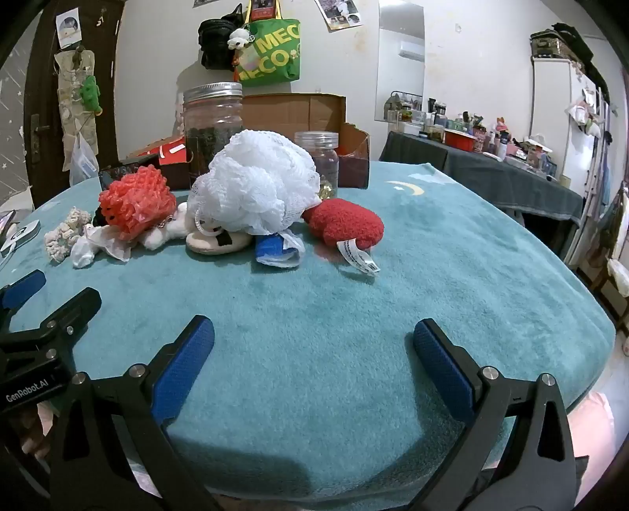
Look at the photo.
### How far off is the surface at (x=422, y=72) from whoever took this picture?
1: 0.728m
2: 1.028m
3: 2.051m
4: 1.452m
2

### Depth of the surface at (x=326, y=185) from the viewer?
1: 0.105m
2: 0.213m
2

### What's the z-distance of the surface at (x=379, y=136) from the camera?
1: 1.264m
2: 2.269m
1

